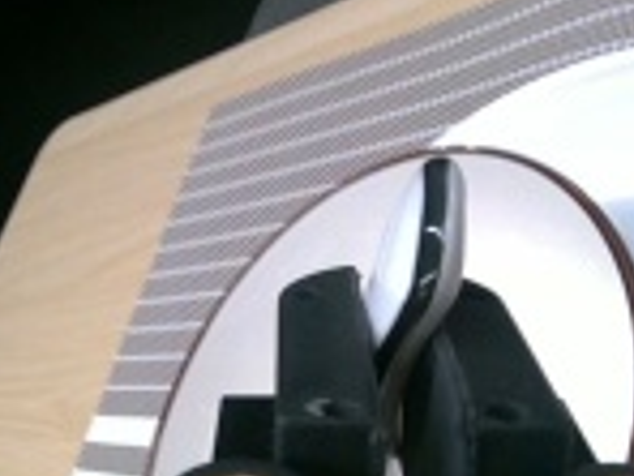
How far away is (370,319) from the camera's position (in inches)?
3.86

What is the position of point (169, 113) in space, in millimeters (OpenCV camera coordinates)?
(-73, -60, 455)

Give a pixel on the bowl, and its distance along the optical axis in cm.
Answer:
(567,336), 14.4 cm

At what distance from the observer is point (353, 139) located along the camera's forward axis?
330 mm

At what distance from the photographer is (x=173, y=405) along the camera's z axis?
204 mm

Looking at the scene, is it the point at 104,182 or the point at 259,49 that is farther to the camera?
the point at 104,182

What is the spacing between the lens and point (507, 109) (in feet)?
0.82

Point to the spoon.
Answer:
(426, 263)

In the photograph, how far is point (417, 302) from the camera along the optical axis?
91 millimetres

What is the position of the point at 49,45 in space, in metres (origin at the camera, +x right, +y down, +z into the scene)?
(-0.347, -0.248, 1.196)

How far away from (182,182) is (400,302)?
12.80 inches

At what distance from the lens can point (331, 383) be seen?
83mm

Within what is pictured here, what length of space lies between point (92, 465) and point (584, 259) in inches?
10.02

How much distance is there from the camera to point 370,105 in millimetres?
333

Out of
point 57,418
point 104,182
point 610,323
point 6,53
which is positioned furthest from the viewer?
point 6,53

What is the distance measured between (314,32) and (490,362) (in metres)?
0.32

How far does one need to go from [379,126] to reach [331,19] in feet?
0.26

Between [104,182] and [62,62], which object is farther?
[62,62]

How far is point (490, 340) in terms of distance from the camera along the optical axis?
0.293ft
